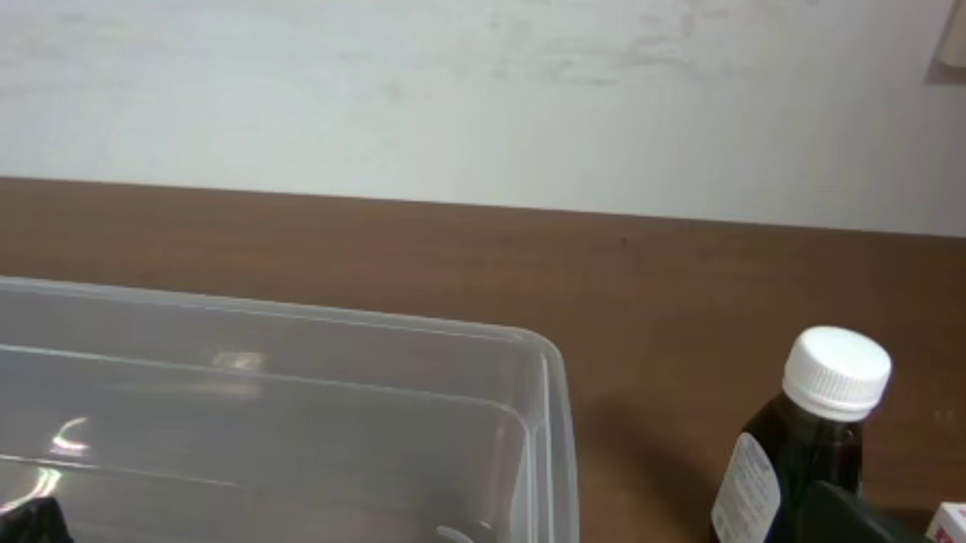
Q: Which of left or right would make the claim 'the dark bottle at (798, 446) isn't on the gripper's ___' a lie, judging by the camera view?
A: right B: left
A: A
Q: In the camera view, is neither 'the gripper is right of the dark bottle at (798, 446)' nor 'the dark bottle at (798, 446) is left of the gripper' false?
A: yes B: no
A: B
